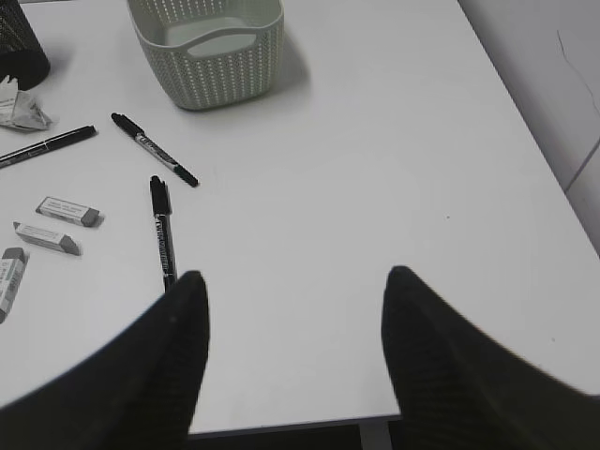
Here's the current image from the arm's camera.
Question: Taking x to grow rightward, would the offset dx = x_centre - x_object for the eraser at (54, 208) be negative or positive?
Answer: positive

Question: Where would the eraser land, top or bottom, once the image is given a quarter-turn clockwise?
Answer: top

